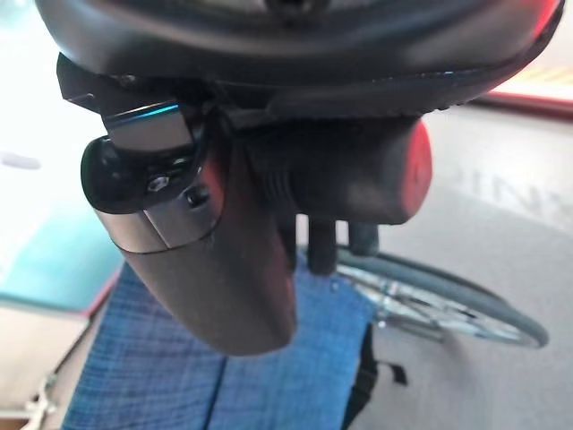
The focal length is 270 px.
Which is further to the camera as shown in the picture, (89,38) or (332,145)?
(332,145)

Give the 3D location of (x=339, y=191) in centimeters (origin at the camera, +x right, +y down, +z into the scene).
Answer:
(1.5, -0.8, 7.4)

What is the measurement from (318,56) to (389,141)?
0.030 metres

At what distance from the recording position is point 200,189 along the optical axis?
6.0cm

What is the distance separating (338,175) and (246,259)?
0.034 metres

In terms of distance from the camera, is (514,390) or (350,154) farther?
(514,390)

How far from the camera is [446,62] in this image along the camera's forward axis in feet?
0.156

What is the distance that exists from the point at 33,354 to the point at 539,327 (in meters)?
2.153

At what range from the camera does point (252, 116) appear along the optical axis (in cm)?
6.9

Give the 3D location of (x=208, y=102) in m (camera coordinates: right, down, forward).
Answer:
(-0.018, -0.027, 0.062)

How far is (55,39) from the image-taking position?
0.044 meters

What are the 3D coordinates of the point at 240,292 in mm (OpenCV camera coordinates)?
(-14, 21, 80)

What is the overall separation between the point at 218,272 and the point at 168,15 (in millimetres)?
55

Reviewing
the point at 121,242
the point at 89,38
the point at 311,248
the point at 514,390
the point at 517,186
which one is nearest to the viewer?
the point at 89,38

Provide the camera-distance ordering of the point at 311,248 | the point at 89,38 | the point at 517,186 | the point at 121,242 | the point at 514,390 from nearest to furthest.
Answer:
the point at 89,38
the point at 121,242
the point at 311,248
the point at 514,390
the point at 517,186

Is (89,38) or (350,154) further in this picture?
(350,154)

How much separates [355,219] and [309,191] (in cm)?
1.6

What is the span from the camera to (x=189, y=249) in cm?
6.6

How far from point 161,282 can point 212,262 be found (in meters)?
0.015

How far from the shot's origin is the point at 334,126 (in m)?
0.073

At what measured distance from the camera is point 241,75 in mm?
49

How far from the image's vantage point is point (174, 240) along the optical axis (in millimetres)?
64

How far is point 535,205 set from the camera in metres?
0.643
